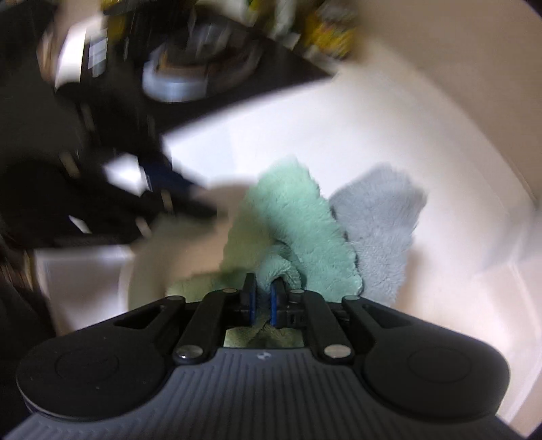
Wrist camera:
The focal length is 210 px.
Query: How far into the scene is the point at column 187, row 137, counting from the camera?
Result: Approx. 0.320 meters
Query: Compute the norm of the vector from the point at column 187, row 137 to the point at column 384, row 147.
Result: Approx. 0.336 meters
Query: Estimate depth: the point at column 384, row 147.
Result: Approx. 0.322 meters
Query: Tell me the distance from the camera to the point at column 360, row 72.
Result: Approx. 0.358 meters
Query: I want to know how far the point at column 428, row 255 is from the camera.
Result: Approx. 0.222 meters
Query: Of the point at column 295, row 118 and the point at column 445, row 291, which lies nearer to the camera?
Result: The point at column 445, row 291
